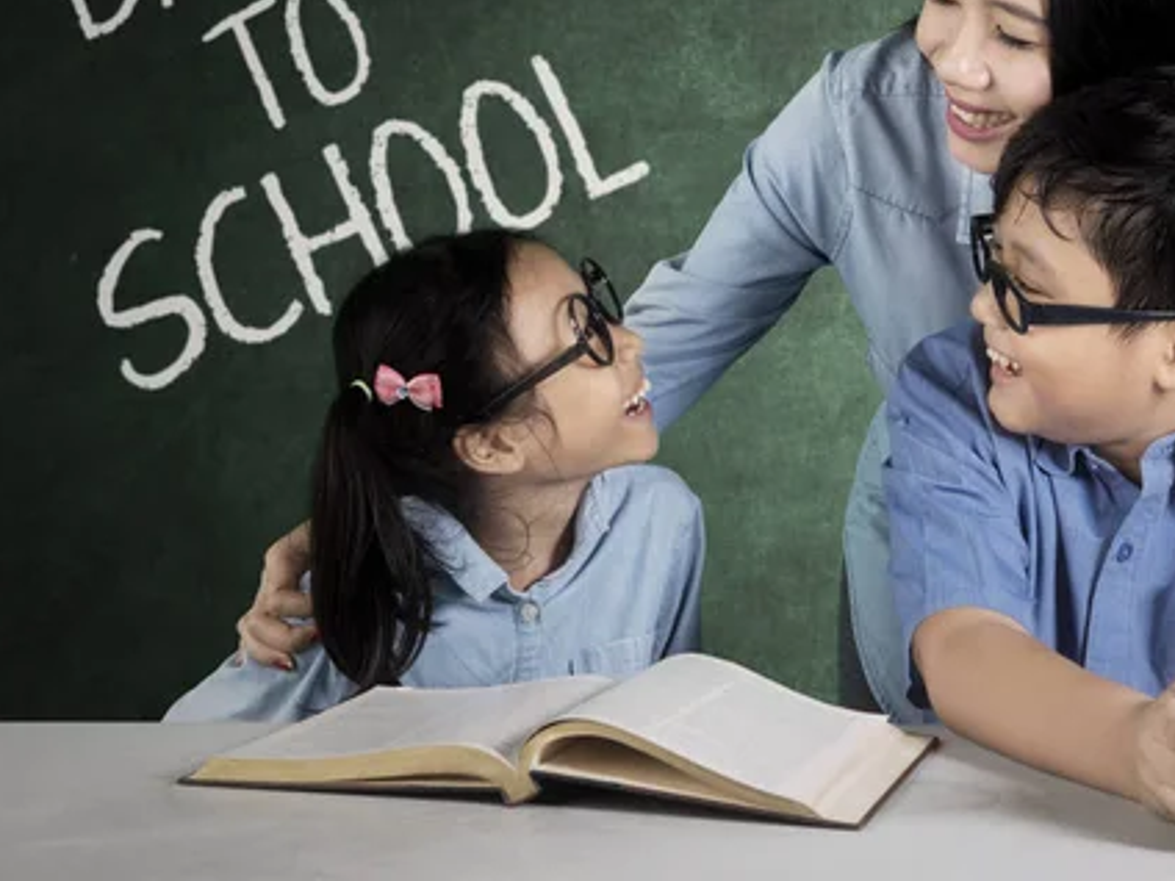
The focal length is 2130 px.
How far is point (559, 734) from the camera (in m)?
1.114
